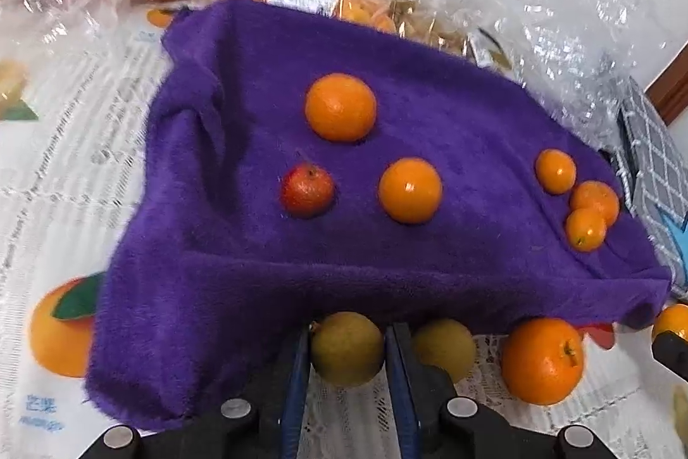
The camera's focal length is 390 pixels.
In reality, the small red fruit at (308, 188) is 24 mm wide.
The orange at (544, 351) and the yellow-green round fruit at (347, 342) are 94 mm apart.
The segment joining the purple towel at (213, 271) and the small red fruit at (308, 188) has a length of 68 mm.
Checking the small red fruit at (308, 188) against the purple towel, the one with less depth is the purple towel.
